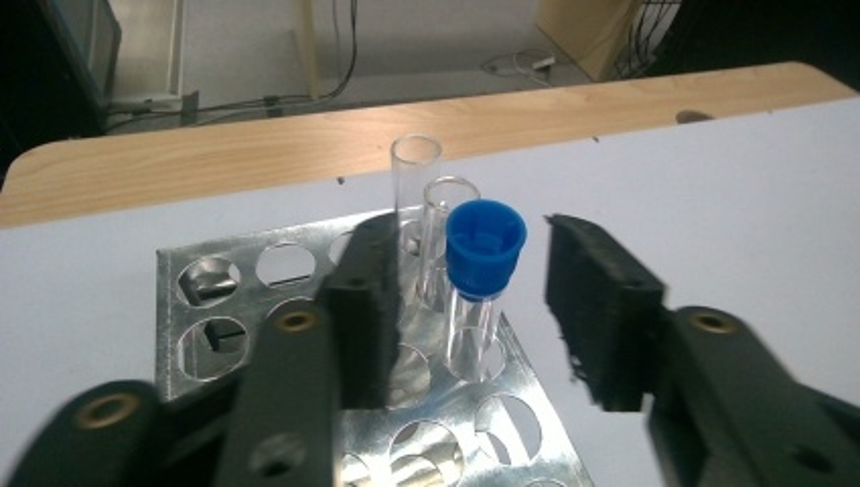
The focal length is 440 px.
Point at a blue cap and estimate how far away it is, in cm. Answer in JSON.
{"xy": [485, 228], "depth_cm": 9.7}
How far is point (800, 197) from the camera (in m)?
0.33
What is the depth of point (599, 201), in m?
0.30
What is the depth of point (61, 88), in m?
1.08
